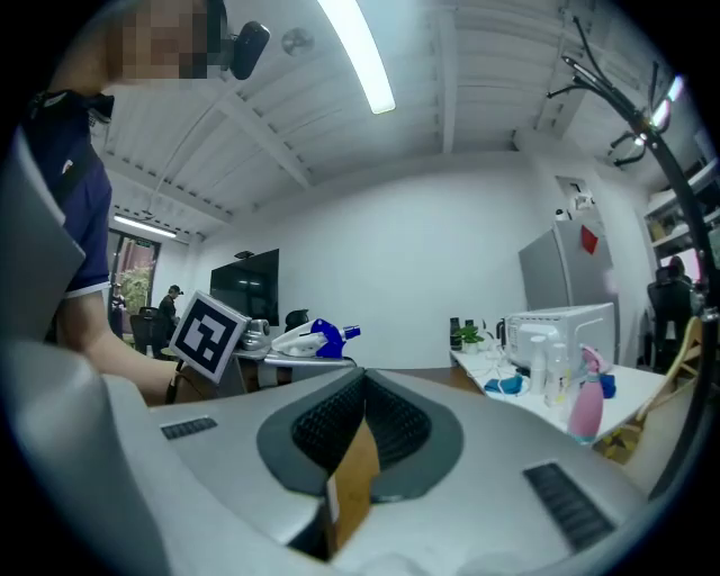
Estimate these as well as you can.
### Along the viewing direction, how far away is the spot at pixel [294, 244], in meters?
1.80 m

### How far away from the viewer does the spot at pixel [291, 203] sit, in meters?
1.93 m

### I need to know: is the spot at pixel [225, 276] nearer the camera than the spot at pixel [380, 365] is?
Nope

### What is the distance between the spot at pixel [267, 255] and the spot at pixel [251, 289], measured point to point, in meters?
0.35 m

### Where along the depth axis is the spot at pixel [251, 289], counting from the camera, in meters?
1.43 m

